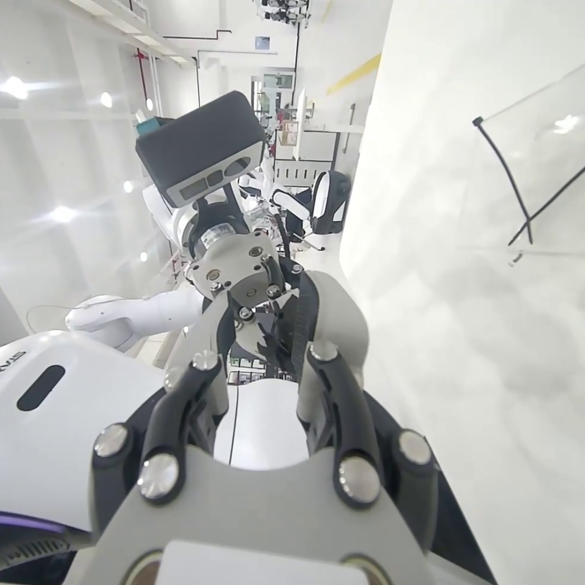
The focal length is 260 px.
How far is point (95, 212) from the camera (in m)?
8.143
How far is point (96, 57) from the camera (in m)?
7.180
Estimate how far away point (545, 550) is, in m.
0.161
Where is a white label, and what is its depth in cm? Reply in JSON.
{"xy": [213, 234], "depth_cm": 23.1}
